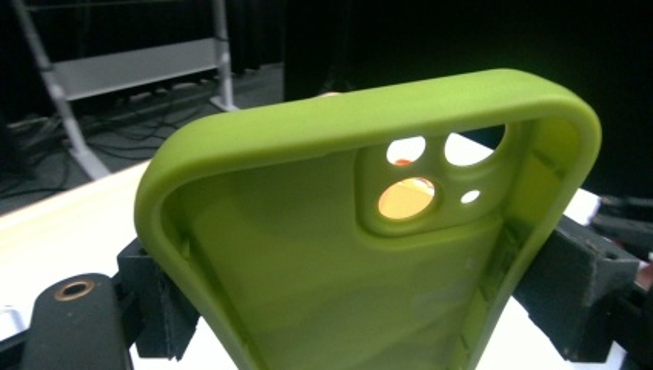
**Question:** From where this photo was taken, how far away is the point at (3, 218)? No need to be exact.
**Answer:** Approximately 344 millimeters

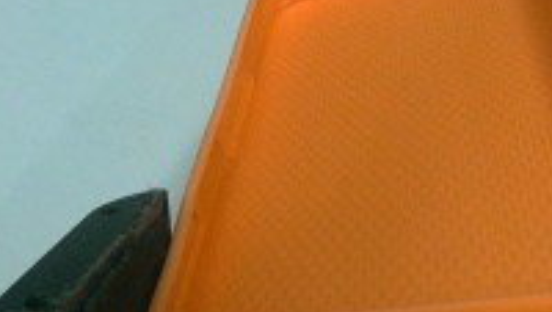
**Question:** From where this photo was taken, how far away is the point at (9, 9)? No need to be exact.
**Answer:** Approximately 266 millimeters

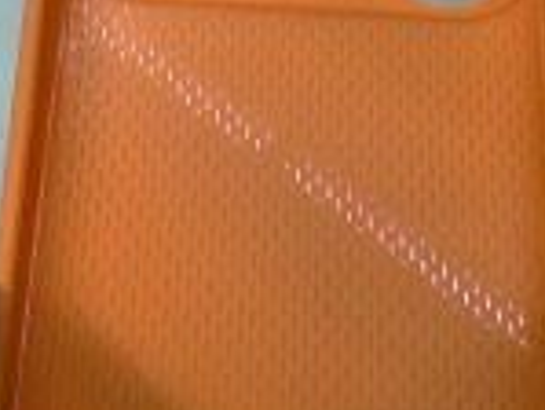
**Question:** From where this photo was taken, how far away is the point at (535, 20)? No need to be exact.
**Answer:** Approximately 118 millimeters

